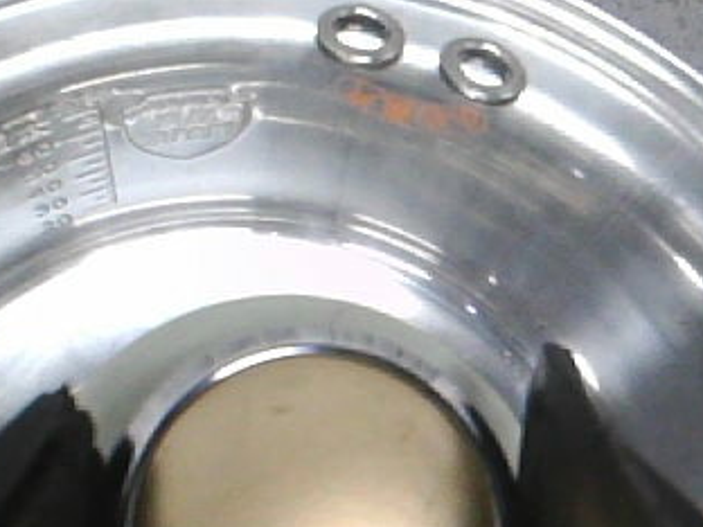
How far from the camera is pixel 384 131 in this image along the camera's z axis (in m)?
0.21

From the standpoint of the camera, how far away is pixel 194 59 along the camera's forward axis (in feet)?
0.67

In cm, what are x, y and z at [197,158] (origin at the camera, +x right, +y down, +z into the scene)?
(-3.0, -2.1, 21.6)

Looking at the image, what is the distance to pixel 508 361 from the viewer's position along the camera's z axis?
22.8 centimetres

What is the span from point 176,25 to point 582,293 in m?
0.09

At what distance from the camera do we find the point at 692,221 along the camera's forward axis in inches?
8.18

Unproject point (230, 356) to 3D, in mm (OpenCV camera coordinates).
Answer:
(-12, 10, 113)

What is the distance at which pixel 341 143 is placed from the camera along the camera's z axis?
21.6 centimetres

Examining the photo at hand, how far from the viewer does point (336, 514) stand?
0.11 metres

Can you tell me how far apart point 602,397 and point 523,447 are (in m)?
0.11

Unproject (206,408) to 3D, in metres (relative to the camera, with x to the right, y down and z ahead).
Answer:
(-0.014, 0.014, 0.109)

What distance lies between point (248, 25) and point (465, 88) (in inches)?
1.66

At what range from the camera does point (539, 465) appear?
0.368 ft

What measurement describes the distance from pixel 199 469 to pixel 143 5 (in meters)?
0.12

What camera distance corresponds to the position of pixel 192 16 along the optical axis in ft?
0.67

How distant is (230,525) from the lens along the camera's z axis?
105 millimetres

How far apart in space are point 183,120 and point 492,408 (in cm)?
11.2
